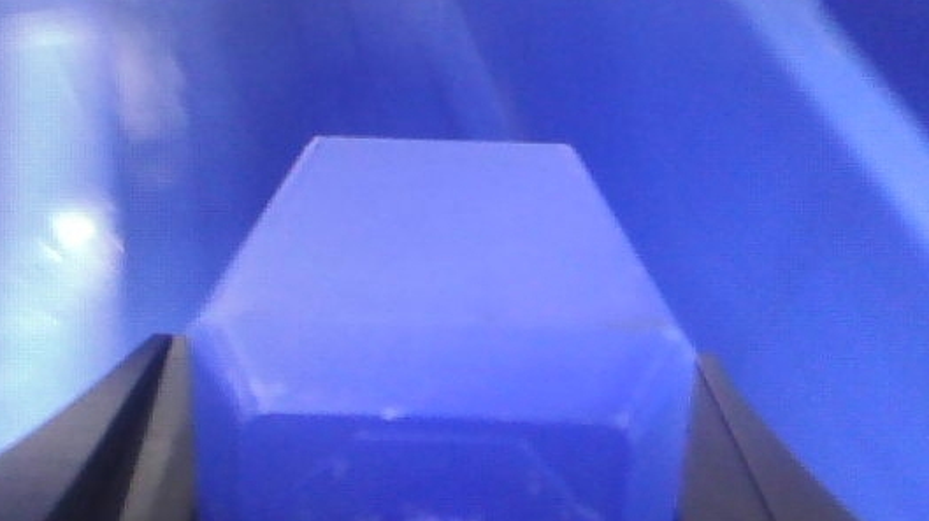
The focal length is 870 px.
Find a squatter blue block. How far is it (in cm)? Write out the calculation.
Position in the image: (443, 353)
Opposite edges: (197, 407), (685, 407)
Size in pixels = 685 - 197 = 488 px
Actual size ≈ 4.3 cm
Depth = focal length * actual size / size in pixels = 870 * 4.3 / 488 = 7.7 cm
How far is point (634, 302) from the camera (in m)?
0.085
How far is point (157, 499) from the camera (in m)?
0.087
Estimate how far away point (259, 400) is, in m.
0.073
